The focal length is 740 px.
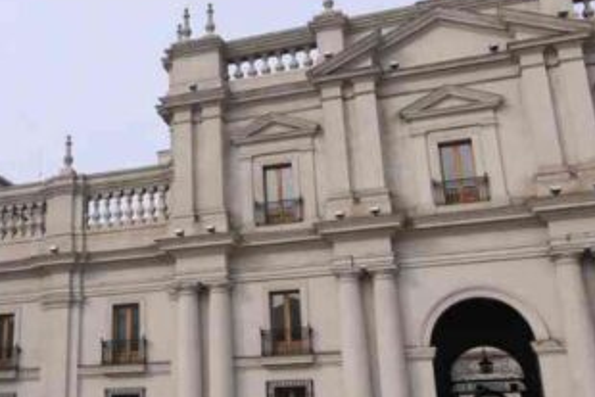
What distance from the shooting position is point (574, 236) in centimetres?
1709

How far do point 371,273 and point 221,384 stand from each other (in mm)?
4315

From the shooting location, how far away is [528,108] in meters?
18.4

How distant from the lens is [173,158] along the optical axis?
1956 centimetres

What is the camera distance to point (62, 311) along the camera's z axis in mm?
18997

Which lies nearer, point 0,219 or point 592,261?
point 592,261

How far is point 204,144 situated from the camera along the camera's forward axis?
64.1 ft

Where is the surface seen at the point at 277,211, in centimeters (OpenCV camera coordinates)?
(-56, 34, 1904)

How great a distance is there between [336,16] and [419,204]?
537cm

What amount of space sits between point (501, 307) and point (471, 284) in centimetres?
270

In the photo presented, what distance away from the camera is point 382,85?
63.9 feet

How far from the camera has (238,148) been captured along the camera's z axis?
19603mm

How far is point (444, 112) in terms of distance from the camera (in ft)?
62.2

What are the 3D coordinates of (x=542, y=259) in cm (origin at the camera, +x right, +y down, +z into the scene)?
(519, 131, 1743)

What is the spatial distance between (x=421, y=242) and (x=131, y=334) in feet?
24.7

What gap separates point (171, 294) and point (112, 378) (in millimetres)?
2620

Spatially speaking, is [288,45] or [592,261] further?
[288,45]

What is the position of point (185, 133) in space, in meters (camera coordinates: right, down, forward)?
(-3.02, -1.75, 19.64)

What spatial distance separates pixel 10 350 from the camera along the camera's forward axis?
1923cm

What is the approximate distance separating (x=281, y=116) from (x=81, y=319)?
7.53m
